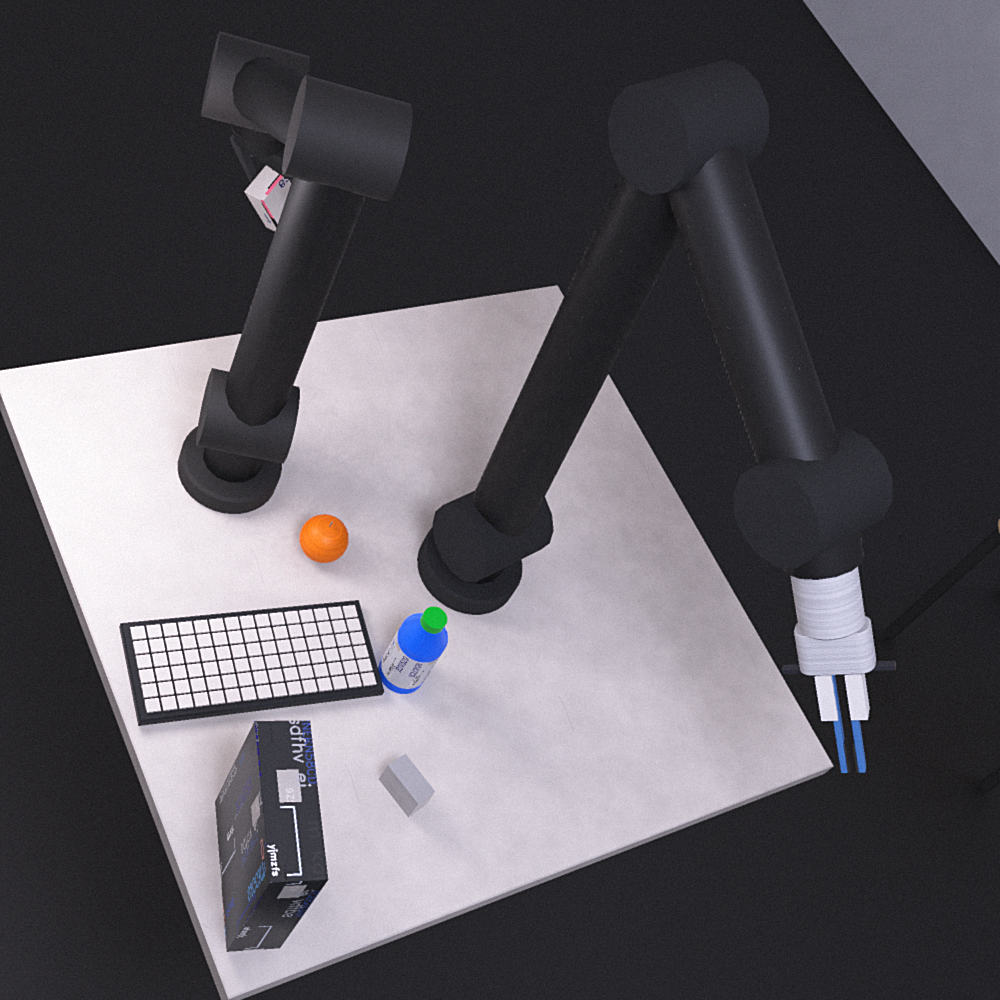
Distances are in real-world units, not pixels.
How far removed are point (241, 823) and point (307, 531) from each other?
440mm

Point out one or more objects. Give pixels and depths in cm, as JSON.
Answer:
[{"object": "block", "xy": [406, 785], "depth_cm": 180.7}, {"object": "bottle", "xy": [414, 651], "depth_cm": 184.0}]

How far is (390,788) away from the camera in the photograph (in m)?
1.833

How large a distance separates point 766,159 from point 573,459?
2266 millimetres

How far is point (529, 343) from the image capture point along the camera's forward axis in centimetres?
232.7

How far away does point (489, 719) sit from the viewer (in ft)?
6.372

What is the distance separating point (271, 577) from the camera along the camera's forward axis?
1.948 meters

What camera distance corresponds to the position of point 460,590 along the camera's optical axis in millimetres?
1993

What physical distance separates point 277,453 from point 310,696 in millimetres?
299

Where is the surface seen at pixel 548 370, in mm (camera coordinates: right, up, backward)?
(54, 143, -1711)

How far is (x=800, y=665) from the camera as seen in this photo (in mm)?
1571

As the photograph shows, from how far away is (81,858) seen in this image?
8.335 feet

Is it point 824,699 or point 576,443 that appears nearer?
point 824,699

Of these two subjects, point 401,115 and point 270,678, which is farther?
point 270,678

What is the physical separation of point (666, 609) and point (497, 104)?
2.183 metres

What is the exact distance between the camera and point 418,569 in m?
2.025

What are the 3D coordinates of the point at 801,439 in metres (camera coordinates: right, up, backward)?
(0.285, 0.057, -1.460)
